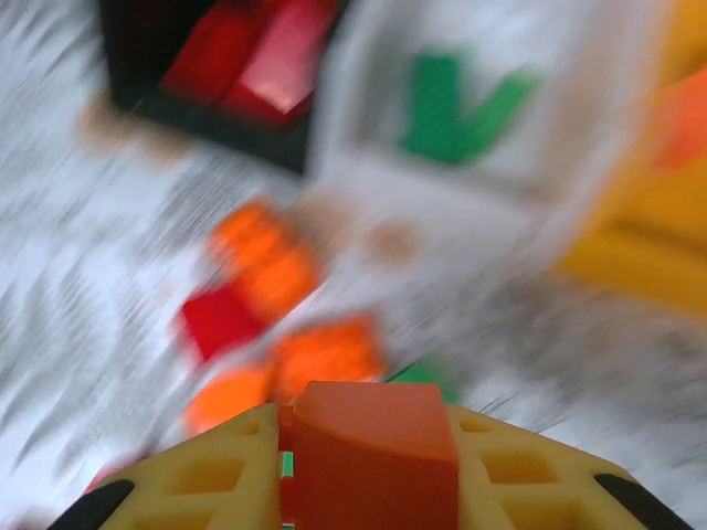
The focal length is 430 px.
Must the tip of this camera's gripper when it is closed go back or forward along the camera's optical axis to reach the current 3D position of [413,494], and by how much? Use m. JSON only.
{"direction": "back", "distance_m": 0.029}

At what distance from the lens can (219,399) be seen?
0.626ft

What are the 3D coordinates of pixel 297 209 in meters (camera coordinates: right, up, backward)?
(-0.033, 0.031, -0.244)

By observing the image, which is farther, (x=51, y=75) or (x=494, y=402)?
(x=51, y=75)

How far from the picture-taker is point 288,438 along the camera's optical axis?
0.074 m

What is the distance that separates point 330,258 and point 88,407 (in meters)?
0.148

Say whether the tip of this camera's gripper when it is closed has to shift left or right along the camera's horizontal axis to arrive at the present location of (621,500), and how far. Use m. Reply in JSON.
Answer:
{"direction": "right", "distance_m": 0.034}

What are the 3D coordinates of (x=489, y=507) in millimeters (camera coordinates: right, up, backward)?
(17, -32, -56)

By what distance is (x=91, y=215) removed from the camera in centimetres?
24.7

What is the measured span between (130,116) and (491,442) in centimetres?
23.0

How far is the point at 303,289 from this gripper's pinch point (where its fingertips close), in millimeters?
135

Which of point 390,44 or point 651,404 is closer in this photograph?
point 651,404

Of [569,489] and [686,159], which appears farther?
[686,159]

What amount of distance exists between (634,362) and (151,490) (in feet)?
0.770

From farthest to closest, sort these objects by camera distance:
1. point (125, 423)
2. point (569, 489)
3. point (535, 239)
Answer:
1. point (125, 423)
2. point (535, 239)
3. point (569, 489)

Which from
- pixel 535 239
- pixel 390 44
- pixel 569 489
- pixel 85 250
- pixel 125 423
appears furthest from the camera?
pixel 390 44

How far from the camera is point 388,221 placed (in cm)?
24.1

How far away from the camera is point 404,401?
0.260ft

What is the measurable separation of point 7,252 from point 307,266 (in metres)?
0.176

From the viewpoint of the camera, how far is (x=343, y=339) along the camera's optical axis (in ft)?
0.678

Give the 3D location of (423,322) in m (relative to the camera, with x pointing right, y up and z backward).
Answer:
(0.035, -0.031, -0.227)

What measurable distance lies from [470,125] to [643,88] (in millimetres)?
78

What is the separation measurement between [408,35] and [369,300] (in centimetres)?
16.8

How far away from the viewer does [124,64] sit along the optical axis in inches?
8.39

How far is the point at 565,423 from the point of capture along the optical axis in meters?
0.213

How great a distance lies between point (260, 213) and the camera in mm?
224

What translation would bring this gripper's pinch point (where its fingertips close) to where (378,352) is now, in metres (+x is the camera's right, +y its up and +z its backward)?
(0.009, -0.007, -0.115)
